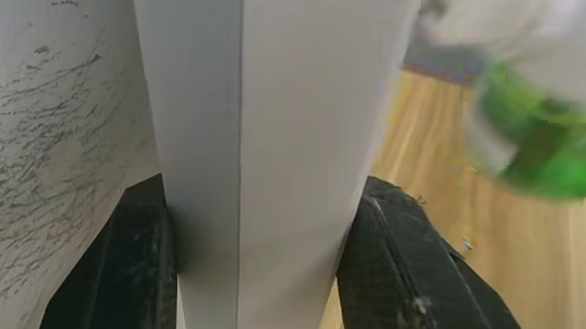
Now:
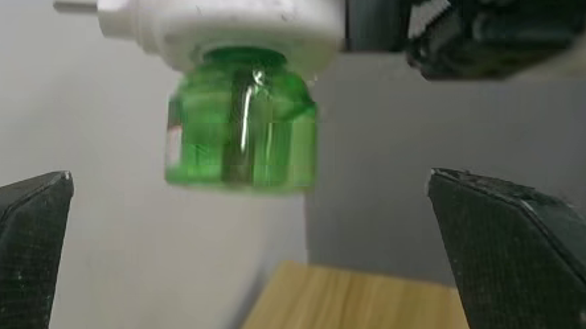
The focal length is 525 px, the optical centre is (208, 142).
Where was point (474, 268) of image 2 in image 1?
on the gripper
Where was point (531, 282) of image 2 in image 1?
on the gripper
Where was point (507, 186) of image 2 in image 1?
on the gripper
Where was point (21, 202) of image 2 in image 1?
on the gripper
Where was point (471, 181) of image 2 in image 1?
on the gripper
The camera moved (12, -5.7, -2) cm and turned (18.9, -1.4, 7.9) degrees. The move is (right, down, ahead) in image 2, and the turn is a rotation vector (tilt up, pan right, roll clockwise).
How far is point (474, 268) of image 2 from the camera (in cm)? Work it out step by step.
Same point in image 1: it moves with the camera, so can't triangulate
Depth ~ 8.6 cm
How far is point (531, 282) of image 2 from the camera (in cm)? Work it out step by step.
Same point in image 1: it moves with the camera, so can't triangulate
Depth ~ 7.1 cm
